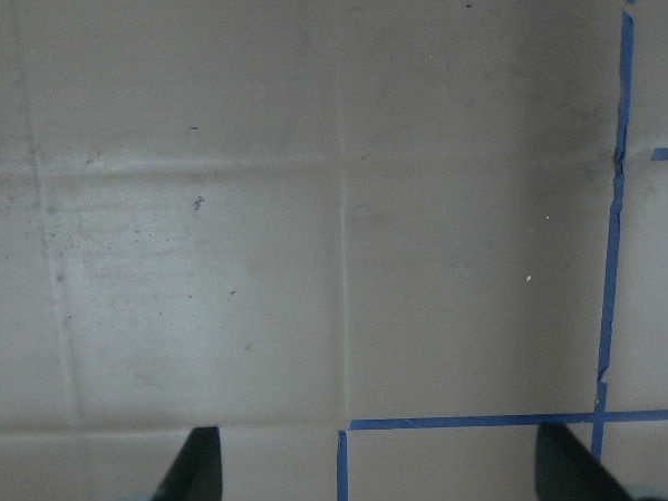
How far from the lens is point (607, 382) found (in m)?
0.47

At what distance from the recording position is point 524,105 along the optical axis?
16.55 inches

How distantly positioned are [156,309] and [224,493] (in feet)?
0.62

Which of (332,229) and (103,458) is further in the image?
(103,458)

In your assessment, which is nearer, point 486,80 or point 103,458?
point 486,80

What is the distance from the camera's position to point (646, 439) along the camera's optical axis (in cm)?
47.8

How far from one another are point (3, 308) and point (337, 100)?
0.34m

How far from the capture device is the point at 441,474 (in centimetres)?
48.5

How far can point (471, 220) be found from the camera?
1.439ft

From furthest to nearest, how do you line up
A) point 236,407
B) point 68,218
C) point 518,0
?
point 236,407, point 68,218, point 518,0

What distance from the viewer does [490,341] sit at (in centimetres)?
46.0

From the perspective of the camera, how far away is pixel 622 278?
44.8cm

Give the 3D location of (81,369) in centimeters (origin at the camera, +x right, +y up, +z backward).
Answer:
(-22.5, -10.7, -46.4)

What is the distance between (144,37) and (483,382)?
1.340 feet

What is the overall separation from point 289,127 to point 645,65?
29.1 cm

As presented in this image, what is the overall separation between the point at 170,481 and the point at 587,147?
16.52 inches

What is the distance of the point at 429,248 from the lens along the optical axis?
443mm

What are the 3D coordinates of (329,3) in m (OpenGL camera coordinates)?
(-0.003, 0.193, -0.406)

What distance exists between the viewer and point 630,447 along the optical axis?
0.48 meters

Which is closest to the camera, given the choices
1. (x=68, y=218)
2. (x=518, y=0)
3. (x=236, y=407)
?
(x=518, y=0)

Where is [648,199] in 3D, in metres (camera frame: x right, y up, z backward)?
(0.265, 0.043, -0.435)

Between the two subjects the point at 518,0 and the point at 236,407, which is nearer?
the point at 518,0

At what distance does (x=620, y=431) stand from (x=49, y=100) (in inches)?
22.67
